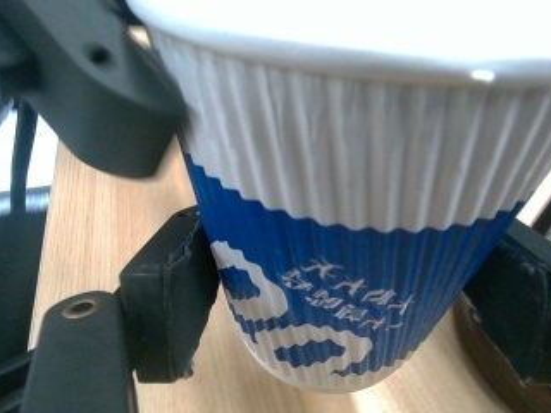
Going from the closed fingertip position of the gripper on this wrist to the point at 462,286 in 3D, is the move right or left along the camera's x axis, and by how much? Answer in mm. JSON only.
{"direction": "right", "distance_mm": 18}

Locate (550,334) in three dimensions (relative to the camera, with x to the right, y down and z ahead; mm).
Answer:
(51, 24, 65)

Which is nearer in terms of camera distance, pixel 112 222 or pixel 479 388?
pixel 479 388

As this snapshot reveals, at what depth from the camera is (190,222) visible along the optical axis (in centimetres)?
8.3

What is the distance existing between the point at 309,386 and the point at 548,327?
5.1 cm

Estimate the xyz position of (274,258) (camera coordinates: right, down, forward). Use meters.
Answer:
(0.000, 0.009, 0.062)

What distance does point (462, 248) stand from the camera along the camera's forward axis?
0.188 feet

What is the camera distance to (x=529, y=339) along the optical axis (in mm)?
69

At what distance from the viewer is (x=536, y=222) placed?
12.5cm

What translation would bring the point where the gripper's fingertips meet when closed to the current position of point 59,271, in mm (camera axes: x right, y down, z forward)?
(-115, 23, 64)

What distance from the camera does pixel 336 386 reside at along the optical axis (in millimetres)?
84

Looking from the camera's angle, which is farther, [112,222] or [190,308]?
[112,222]

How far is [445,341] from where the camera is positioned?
0.158 metres

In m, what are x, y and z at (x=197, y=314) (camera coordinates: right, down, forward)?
(-0.016, 0.022, 0.077)

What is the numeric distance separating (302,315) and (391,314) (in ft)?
0.053

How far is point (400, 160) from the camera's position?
0.044m

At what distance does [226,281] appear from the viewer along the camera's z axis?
79mm

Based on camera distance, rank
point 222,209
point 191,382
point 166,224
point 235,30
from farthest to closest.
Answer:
1. point 191,382
2. point 166,224
3. point 222,209
4. point 235,30

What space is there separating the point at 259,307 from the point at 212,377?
8.4 cm

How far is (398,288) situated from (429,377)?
4.31 inches

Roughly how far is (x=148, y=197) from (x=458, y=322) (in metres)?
0.172

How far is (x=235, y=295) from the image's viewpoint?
0.079 metres

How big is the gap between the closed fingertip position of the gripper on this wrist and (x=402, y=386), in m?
0.078

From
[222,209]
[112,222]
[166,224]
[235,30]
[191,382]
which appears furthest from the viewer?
[112,222]

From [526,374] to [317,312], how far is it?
1.74 inches

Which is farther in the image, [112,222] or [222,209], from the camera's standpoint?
[112,222]

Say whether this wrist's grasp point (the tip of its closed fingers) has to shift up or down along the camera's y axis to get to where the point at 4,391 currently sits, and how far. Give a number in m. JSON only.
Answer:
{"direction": "down", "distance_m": 0.023}
